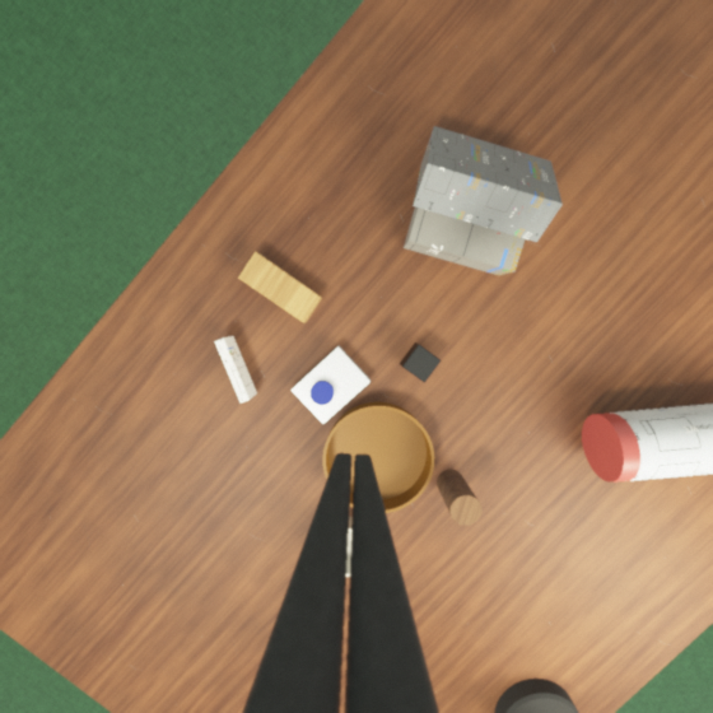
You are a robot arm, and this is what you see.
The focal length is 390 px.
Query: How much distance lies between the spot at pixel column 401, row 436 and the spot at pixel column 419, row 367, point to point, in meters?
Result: 0.079
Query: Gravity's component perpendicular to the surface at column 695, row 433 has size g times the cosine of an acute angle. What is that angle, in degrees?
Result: 32
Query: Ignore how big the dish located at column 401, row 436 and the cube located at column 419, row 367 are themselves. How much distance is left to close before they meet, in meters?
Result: 0.034
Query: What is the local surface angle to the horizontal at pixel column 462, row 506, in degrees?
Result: 0
